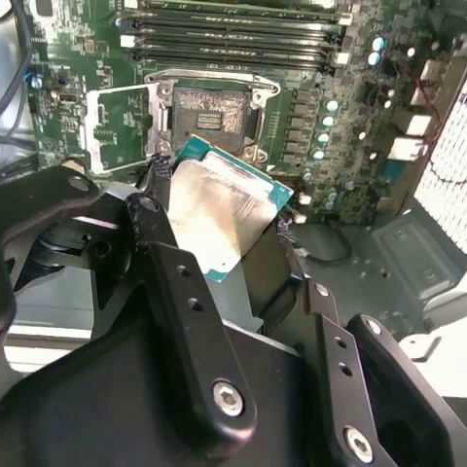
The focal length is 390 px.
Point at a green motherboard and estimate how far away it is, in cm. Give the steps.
Pixel: (295, 87)
Opposite edges: (31, 111), (413, 111)
Apparent span = 413 - 31 = 382 px
True span ≈ 28.8 cm
Depth = focal length · true span / apparent span = 390 · 28.8 / 382 = 29.4 cm
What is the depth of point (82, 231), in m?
0.102
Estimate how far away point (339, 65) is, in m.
0.266
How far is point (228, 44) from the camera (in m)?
0.274
